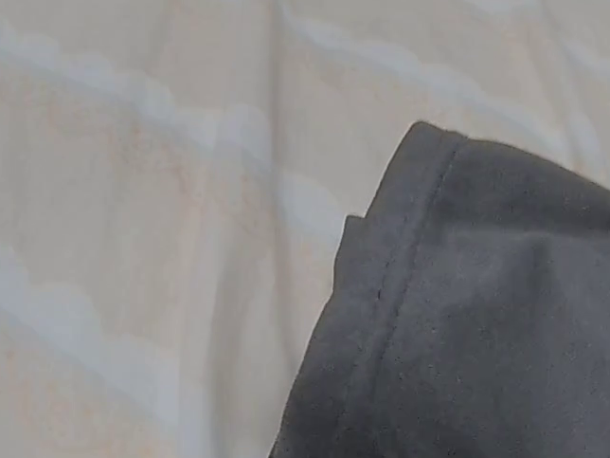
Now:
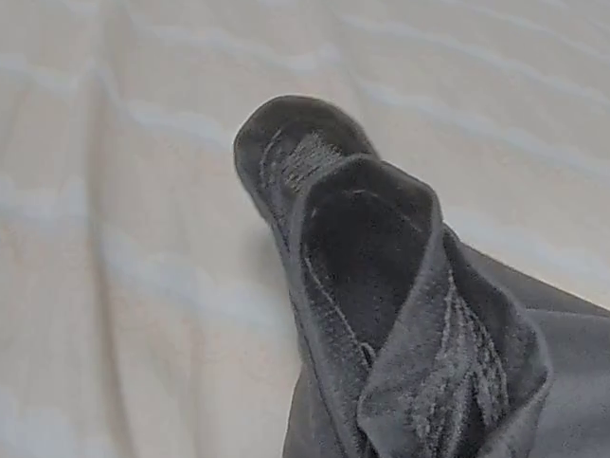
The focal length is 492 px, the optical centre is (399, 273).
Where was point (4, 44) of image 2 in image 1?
out of view
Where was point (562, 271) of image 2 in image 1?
out of view
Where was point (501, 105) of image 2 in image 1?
out of view
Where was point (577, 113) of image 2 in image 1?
out of view
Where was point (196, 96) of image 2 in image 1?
[382, 23]
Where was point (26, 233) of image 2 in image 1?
[192, 160]
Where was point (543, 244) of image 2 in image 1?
out of view
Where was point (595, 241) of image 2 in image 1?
out of view
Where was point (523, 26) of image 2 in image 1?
out of view
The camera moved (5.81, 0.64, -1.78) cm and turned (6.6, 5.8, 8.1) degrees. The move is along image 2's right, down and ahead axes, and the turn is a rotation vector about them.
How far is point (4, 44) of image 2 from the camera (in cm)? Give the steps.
Same point in image 1: out of view, so can't triangulate
Depth by eye ~ 21.2 cm
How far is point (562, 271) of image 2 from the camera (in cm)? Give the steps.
Same point in image 1: out of view, so can't triangulate
Depth by eye ~ 21.2 cm
